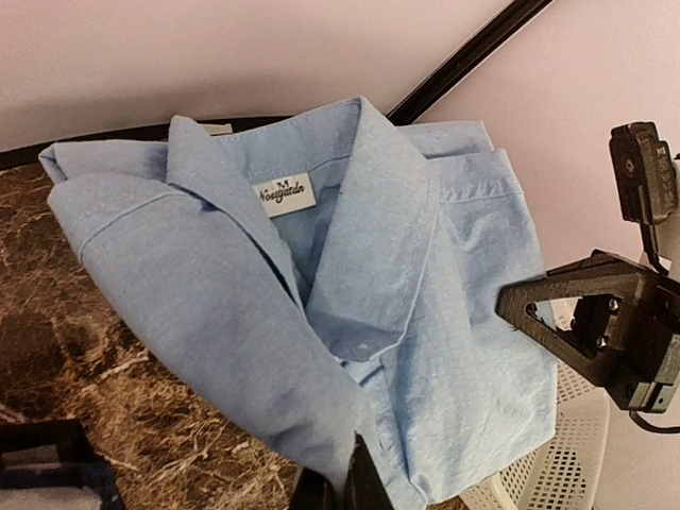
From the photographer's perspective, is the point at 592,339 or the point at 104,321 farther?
the point at 104,321

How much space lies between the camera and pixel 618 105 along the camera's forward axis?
0.376m

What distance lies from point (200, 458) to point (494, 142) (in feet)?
1.933

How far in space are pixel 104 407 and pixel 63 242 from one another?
13.7cm

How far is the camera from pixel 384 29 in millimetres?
394

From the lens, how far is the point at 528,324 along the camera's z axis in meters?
0.166

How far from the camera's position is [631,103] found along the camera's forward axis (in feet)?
1.185

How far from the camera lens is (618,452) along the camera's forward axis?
45.7 cm

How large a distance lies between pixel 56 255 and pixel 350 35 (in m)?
0.386

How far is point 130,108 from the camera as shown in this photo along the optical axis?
314mm

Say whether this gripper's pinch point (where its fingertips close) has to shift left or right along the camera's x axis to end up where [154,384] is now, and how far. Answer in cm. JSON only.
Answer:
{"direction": "left", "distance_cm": 13.9}

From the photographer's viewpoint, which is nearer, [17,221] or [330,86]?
[17,221]

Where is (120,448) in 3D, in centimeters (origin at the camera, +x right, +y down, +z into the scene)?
(-15.5, 14.1, 21.2)

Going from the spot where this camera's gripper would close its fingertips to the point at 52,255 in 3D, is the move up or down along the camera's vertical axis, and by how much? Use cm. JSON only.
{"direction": "up", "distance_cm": 5.5}

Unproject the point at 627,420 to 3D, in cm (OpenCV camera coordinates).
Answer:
(52.0, 28.7, 44.6)

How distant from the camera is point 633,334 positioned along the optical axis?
13.9cm

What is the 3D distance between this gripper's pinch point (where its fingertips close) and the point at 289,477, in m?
0.228

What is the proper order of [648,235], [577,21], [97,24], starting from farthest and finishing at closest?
[577,21], [97,24], [648,235]

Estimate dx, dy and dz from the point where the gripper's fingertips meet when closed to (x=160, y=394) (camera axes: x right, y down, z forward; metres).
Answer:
(-0.134, 0.053, 0.155)

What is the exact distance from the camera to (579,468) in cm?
39.2

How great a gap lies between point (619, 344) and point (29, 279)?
39.5 centimetres

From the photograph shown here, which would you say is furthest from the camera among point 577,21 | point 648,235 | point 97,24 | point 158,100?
point 577,21

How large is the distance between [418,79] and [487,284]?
1.655ft

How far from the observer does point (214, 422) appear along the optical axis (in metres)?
0.261

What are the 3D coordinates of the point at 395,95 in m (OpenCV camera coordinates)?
(0.111, -0.275, 0.575)

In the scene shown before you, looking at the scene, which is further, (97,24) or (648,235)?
(97,24)

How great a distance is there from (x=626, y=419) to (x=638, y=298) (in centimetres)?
54.7
